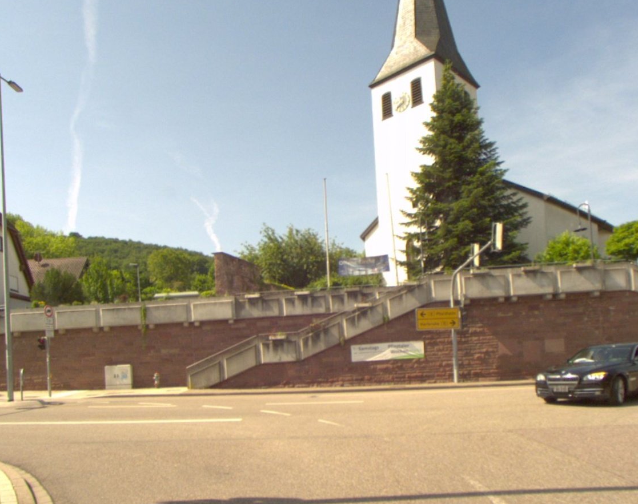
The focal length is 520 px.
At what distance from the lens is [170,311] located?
2810cm

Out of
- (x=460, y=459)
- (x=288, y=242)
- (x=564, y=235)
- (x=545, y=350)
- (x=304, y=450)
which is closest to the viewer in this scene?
(x=460, y=459)

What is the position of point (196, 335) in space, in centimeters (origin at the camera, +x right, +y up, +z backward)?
(-689, -468, -2853)

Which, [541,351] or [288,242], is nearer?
[541,351]

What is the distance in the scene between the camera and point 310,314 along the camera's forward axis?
27.6 meters

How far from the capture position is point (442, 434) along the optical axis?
9649 millimetres

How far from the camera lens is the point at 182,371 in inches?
1095

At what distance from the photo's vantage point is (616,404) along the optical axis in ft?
39.1

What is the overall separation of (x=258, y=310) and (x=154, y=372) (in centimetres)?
675

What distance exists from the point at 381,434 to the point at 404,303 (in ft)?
49.7

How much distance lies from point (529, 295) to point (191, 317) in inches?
674

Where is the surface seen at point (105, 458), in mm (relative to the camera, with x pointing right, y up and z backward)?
(-3633, -3471, -8257)

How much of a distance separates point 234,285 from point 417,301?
13896mm

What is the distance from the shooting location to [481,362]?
24.1m

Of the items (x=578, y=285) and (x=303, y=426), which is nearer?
(x=303, y=426)

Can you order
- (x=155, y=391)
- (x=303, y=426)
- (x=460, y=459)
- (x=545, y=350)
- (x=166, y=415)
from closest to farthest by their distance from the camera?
(x=460, y=459) < (x=303, y=426) < (x=166, y=415) < (x=545, y=350) < (x=155, y=391)

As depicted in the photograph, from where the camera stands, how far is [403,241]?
34.0 meters

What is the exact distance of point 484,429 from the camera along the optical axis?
10008 millimetres

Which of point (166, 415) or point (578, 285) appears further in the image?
point (578, 285)

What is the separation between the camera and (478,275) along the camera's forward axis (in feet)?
81.3

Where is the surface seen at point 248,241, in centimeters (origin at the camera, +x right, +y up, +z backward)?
(-695, 82, -5158)

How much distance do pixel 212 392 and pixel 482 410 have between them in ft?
49.0

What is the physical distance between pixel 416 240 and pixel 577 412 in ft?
73.7
